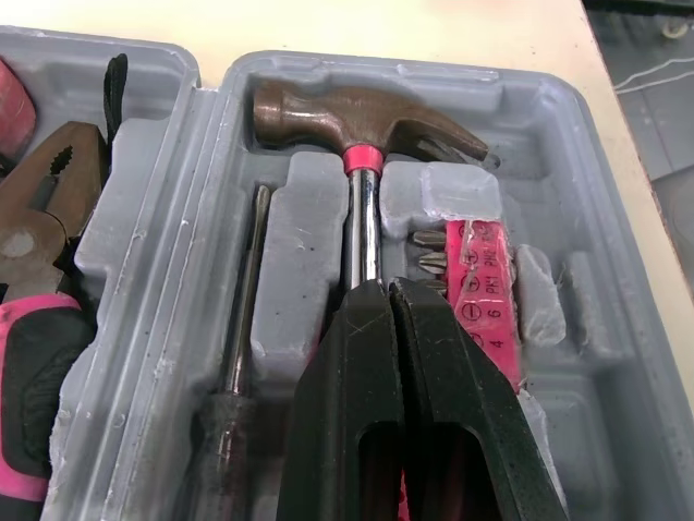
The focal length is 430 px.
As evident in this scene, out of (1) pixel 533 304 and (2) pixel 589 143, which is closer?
(1) pixel 533 304

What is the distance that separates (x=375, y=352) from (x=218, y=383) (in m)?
0.046

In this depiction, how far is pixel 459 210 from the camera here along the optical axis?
0.397 feet

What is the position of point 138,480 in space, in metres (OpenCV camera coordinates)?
(-0.039, 0.042, 0.081)

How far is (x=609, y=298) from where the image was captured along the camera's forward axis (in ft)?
0.365

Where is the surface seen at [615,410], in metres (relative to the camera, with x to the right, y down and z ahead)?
(0.065, 0.036, 0.103)

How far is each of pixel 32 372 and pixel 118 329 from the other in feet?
0.061

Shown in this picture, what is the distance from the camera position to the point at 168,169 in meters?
0.119

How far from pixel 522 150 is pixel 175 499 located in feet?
0.456

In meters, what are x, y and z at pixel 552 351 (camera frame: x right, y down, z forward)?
(0.052, 0.023, 0.108)

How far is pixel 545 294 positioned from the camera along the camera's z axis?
0.367ft

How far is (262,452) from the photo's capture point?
0.095 meters

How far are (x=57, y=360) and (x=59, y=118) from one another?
8.5cm

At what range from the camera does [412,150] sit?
0.445 ft

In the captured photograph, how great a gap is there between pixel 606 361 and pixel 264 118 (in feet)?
0.382

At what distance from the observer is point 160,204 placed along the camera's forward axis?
0.114 m

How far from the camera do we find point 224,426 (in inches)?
3.66

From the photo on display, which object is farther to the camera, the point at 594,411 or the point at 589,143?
the point at 589,143

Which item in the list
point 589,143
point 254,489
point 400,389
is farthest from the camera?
point 589,143

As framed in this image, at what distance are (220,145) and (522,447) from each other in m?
0.107

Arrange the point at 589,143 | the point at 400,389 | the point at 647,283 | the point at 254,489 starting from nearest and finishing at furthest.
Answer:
the point at 400,389
the point at 254,489
the point at 647,283
the point at 589,143

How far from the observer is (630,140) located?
0.513ft

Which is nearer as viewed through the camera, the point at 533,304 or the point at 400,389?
the point at 400,389
